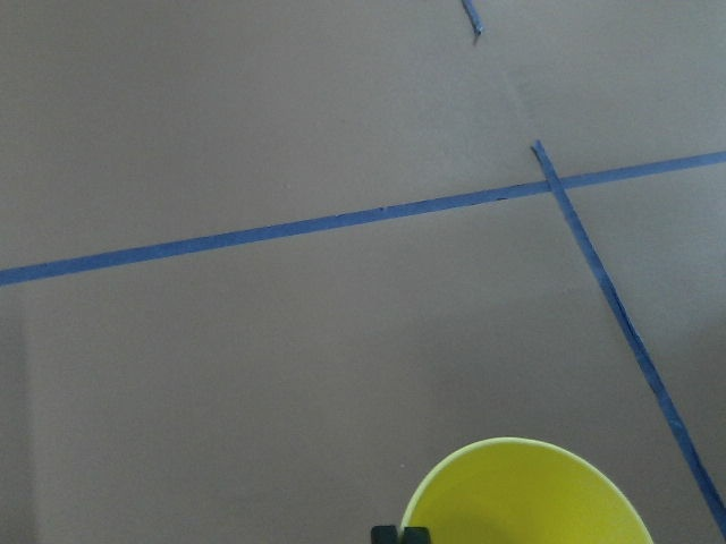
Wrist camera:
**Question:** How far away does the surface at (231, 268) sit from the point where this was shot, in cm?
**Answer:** 32.6

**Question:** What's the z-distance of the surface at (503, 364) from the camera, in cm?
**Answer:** 32.5

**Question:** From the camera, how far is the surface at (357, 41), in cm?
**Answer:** 42.8

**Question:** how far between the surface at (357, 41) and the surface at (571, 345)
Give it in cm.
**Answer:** 28.6

